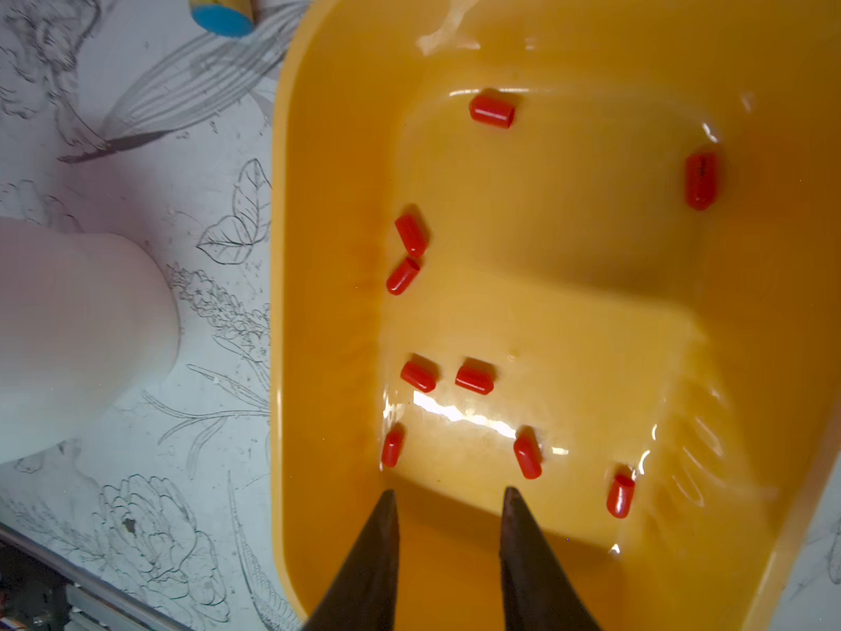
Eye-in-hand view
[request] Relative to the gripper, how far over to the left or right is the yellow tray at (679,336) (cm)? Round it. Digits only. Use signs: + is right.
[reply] +10
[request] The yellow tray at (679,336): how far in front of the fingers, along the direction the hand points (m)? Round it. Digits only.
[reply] 0.07
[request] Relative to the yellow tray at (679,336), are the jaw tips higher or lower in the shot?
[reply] lower
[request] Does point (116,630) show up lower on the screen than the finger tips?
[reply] yes
